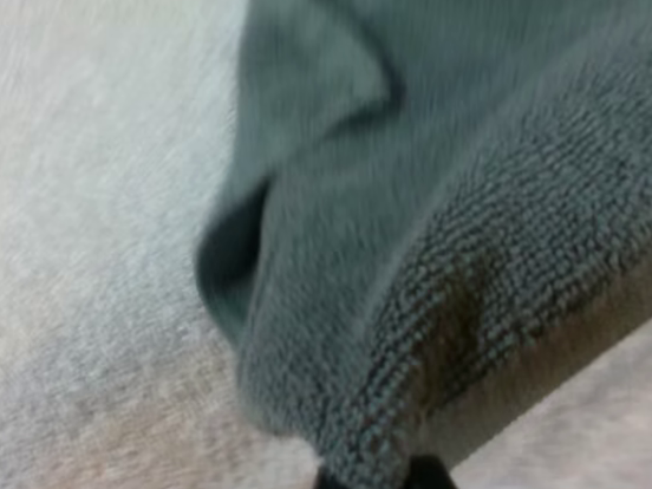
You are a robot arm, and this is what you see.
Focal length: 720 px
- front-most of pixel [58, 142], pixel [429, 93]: pixel [429, 93]
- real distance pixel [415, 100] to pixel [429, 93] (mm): 5
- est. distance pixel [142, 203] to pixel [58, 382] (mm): 72
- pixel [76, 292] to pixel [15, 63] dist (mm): 92
